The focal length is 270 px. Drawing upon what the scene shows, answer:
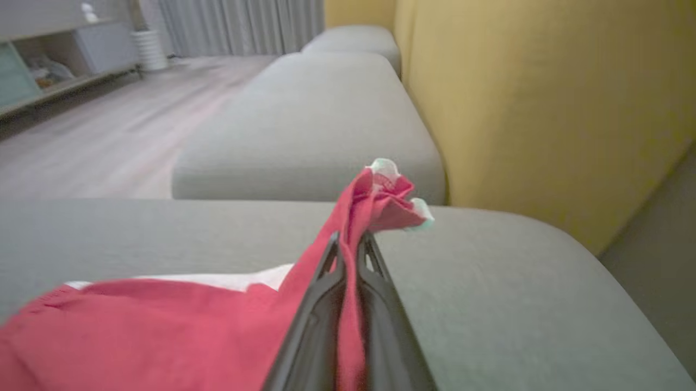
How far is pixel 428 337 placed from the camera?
0.211m

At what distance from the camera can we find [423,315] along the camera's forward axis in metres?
0.225

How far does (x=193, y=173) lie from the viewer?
0.511 m

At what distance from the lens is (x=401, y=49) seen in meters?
1.498

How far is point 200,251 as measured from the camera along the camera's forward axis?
0.919 feet

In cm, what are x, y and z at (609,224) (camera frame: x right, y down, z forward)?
(46.5, 1.3, 46.1)

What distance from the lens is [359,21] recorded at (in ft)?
7.399

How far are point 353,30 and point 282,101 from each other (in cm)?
168.2

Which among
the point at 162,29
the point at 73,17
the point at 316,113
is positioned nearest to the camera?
the point at 316,113

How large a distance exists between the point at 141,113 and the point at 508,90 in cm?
217.9

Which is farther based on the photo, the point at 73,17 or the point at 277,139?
the point at 73,17

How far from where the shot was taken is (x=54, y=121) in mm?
1701

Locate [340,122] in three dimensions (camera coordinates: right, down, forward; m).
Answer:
(-0.018, -0.211, 0.594)

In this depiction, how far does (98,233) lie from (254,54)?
363.5 centimetres

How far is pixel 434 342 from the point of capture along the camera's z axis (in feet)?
0.681

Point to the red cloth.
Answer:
(376,201)

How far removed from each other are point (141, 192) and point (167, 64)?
2.545m

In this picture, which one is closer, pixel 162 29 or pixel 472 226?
pixel 472 226
